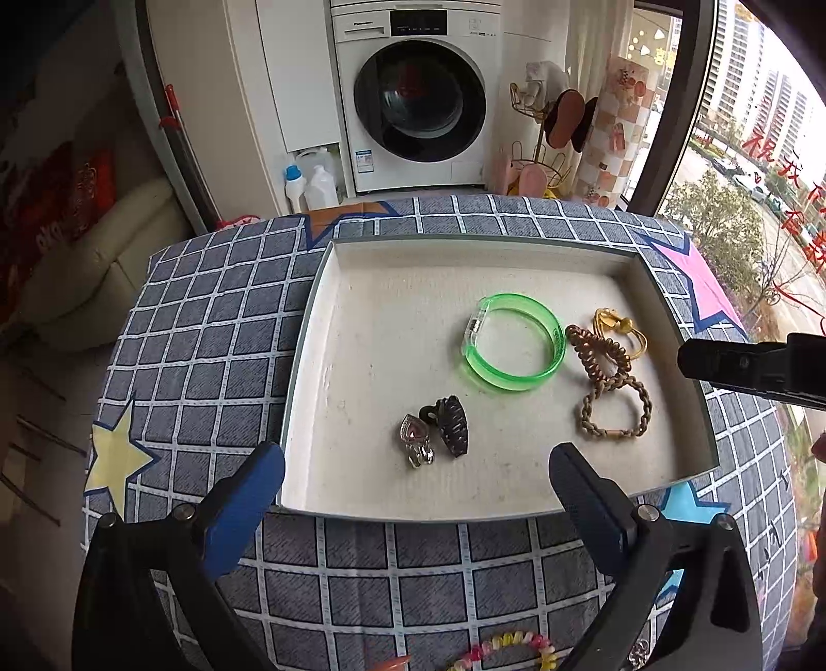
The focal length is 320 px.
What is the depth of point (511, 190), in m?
1.159
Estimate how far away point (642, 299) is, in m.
0.241
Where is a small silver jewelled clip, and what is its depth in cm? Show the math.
Pixel: (414, 432)
Endpoints: (409, 414), (423, 462)
Size in pixels = √((423 − 409)² + (462 − 414)²) = 50 px
Physical size ≈ 3.1 cm
Depth = focal length × physical size ÷ size in pixels = 320 × 3.1 ÷ 50 = 19.8 cm
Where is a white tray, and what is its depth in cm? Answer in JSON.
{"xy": [391, 306], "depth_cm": 25.2}
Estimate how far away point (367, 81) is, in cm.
81.3
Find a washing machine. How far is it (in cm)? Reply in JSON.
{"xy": [397, 98], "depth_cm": 86.2}
